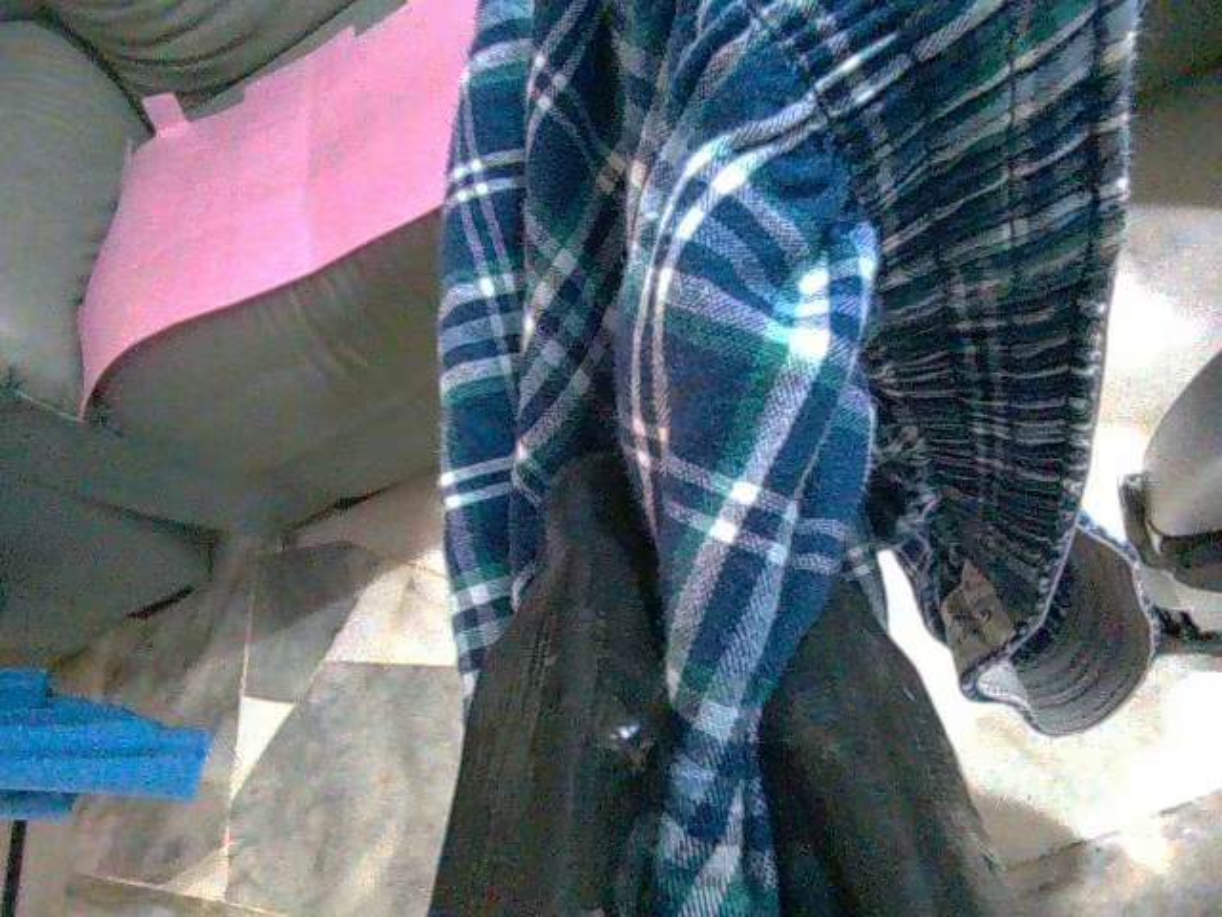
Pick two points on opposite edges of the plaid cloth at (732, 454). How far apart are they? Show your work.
Actual size ≈ 8.6 cm
Opposite edges: (443, 459), (1086, 450)
Size in pixels = sqrt((1086 - 443)^2 + (459 - 450)^2) = 643 px
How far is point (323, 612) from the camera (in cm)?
104.7
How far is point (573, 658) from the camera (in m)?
0.06
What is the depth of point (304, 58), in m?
0.88
